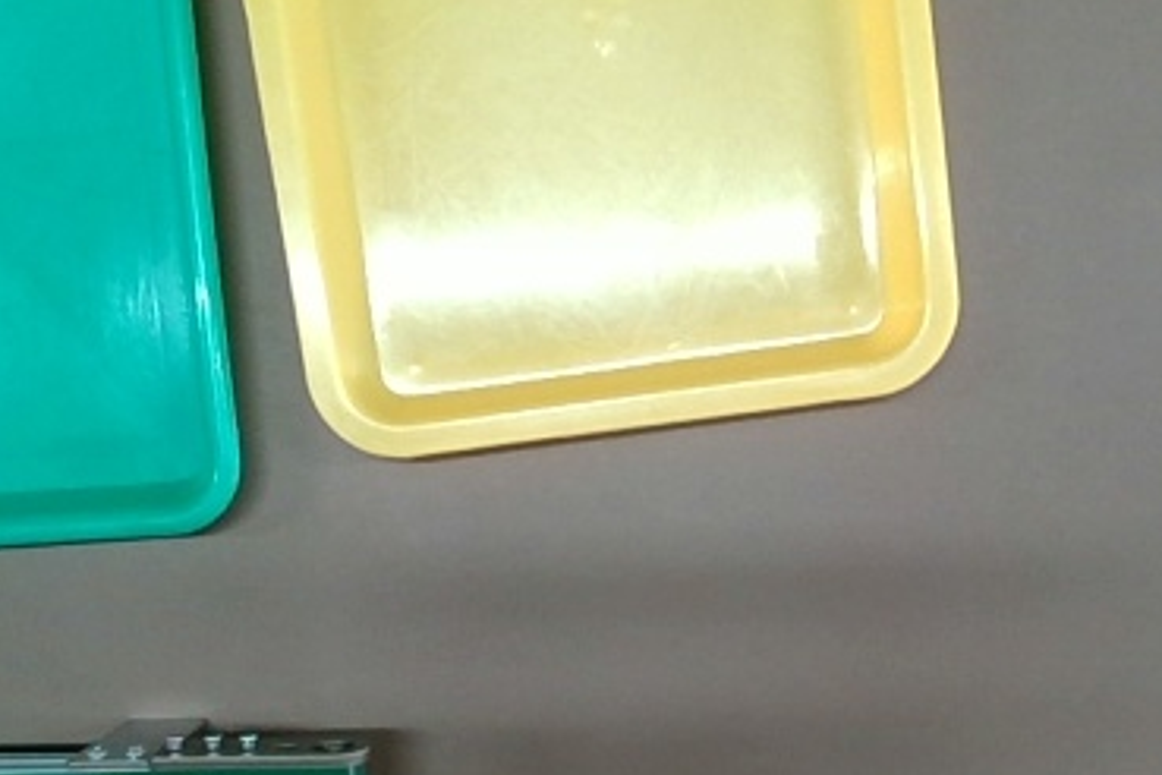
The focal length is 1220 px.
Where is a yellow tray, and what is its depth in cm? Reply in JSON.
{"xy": [596, 55], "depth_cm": 50.0}
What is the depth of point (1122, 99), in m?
0.503
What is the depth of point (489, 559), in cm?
52.7
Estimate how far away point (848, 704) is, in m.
0.536
